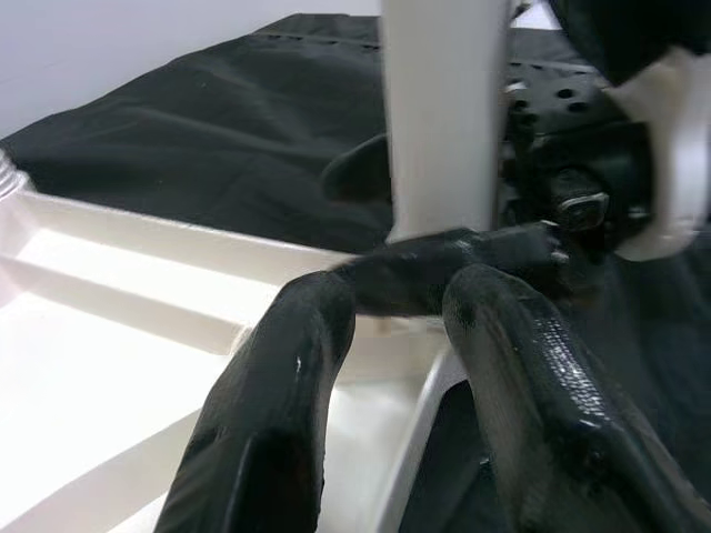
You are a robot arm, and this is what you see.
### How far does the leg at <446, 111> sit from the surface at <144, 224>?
Just about 206 mm.

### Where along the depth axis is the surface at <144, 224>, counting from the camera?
Maybe 260 mm.

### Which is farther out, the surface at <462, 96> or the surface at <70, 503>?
Looks like the surface at <70, 503>.

